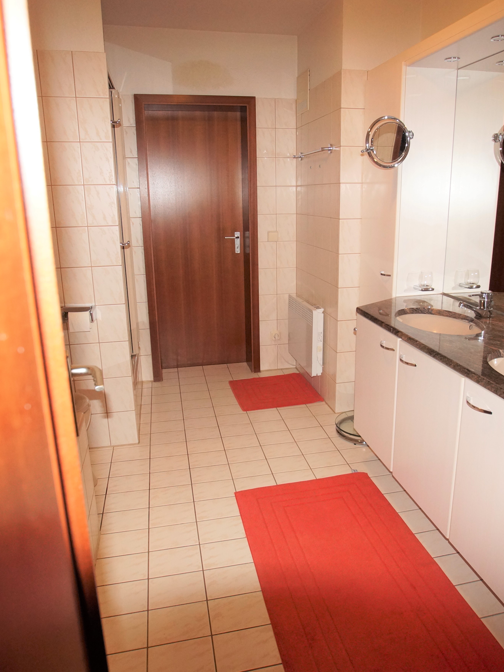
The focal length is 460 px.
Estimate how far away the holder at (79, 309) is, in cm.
237.9
